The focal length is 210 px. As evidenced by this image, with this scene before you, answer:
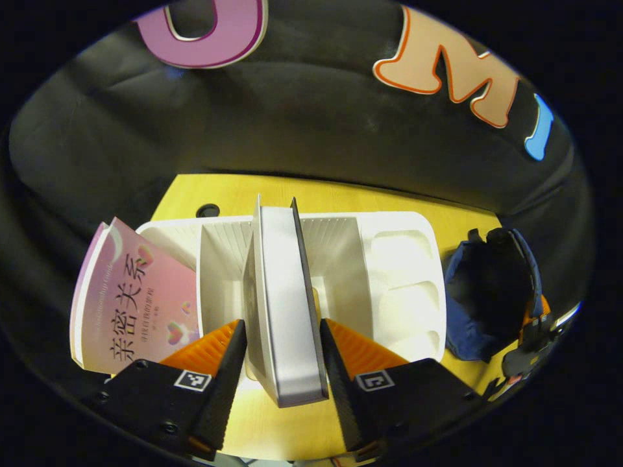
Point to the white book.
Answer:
[287,305]

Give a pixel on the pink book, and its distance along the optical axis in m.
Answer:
(135, 305), 0.120 m

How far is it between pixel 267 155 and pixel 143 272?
0.339 meters

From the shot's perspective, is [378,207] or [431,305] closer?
[431,305]

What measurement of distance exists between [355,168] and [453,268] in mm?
335

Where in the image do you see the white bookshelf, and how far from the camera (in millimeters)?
[401, 259], 219 millimeters

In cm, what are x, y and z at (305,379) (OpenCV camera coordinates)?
(0.0, 9.0, 8.7)

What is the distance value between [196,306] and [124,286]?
0.116 metres

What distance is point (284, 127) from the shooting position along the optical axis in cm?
32.0

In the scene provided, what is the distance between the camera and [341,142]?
1.168 feet

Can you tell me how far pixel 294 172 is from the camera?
0.449 metres

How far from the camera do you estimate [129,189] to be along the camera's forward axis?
1.105 ft

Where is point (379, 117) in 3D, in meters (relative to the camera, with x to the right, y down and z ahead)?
(0.124, -0.224, 0.292)

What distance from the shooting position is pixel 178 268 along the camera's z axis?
198 millimetres

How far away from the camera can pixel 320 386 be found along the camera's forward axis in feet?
0.282

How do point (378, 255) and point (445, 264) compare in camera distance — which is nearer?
point (378, 255)

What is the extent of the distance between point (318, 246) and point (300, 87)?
273mm

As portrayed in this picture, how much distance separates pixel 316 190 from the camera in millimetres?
471

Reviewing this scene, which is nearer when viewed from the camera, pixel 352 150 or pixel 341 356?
pixel 341 356

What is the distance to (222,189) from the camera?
425 mm
